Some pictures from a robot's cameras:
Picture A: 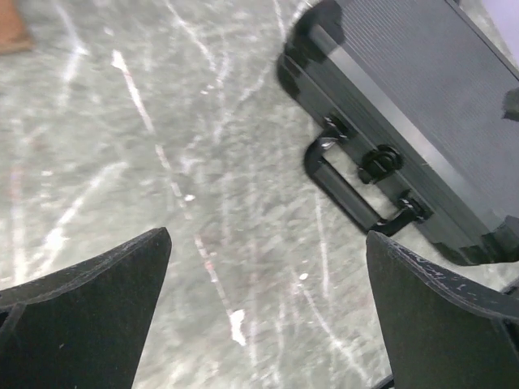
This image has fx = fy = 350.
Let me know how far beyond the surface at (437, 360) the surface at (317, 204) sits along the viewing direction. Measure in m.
roughly 0.311 meters
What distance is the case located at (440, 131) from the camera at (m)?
roughly 0.341 meters
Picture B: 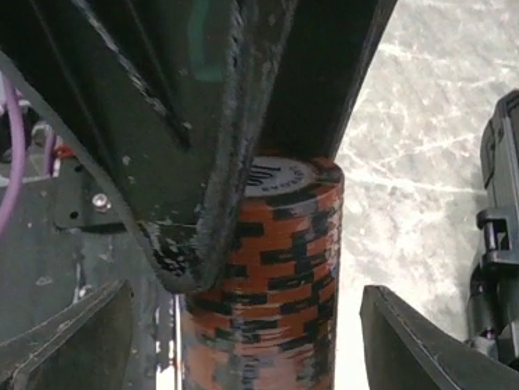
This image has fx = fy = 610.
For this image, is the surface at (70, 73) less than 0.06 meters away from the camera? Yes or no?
no
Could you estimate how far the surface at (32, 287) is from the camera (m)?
roughly 0.392 meters
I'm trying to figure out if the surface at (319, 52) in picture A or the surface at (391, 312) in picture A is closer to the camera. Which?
the surface at (391, 312) in picture A
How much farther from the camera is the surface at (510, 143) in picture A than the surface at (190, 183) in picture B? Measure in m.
0.251 meters
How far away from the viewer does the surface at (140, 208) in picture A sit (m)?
roughly 0.341 meters
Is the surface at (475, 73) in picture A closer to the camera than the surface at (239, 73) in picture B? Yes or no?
no
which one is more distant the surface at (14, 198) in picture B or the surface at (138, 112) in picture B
the surface at (14, 198) in picture B
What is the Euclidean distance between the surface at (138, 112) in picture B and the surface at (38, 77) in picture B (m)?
roughly 0.020 meters
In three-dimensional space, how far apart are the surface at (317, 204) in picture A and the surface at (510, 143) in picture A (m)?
roughly 0.221 meters
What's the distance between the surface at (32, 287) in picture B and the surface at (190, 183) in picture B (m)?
roughly 0.316 meters
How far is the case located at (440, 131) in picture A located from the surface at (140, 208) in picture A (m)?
roughly 0.305 meters
